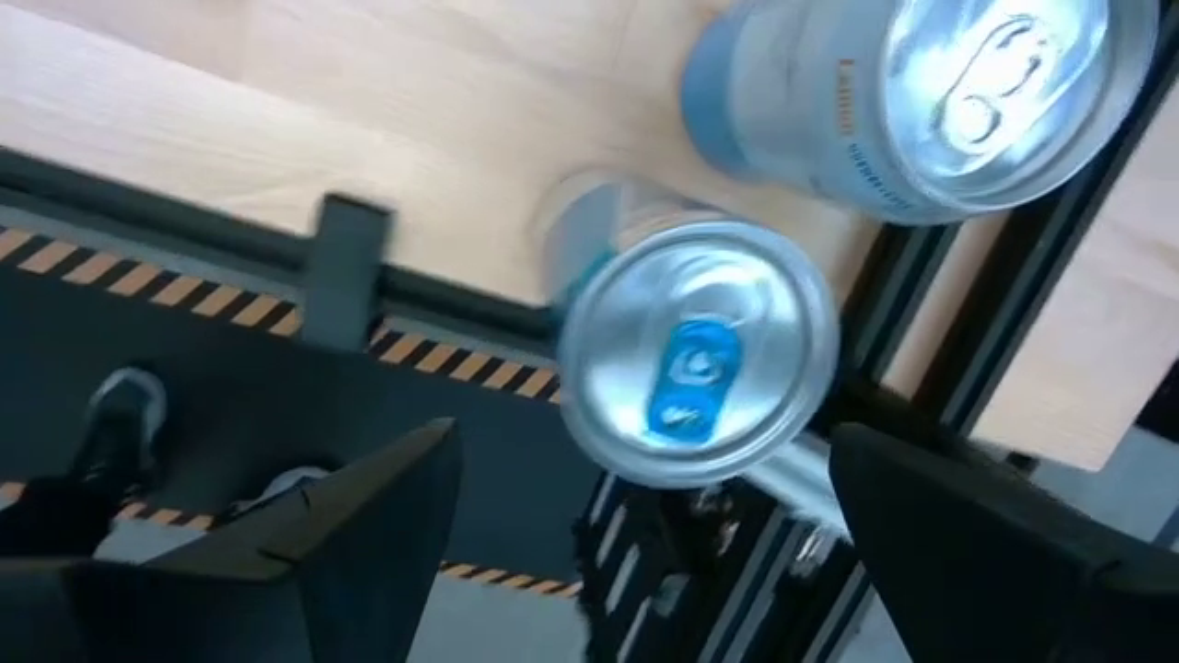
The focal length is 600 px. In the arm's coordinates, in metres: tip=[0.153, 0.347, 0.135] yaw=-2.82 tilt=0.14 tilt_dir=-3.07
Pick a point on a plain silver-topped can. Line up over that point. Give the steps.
Plain silver-topped can: at (697, 350)
Spot straight below the gripper: (642, 416)
Gap right in the picture: about 0.011 m
Gap up in the picture: about 0.013 m
Picture right, in the arm's axes = (cos(yaw), sin(yaw)) = (cos(-2.82), sin(-2.82)) = (-0.949, -0.316)
Picture up, in the arm's axes = (-sin(yaw), cos(yaw)) = (0.316, -0.949)
Move = gap right * picture right + gap up * picture up = 0.011 * (-0.949, -0.316) + 0.013 * (0.316, -0.949) = (-0.006, -0.016) m
Target = tip + move = (0.153, 0.347) + (-0.006, -0.016) = (0.147, 0.331) m
Distance to move = sqrt((-0.006)^2 + (-0.016)^2) = 0.017 m
Lined up to begin with (within 0.02 m)? 0.017 < 0.02, so yes
